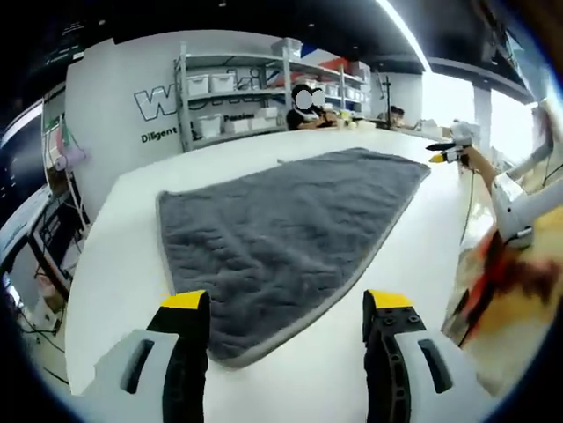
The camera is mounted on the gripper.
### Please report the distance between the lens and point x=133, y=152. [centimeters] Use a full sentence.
Point x=133, y=152 sits 179 centimetres from the camera.

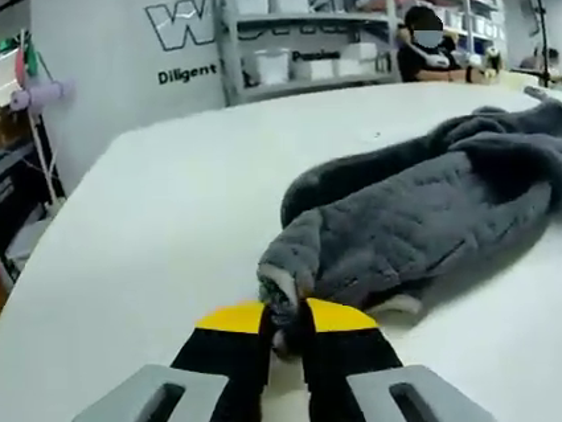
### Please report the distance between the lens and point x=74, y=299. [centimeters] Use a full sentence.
Point x=74, y=299 sits 16 centimetres from the camera.

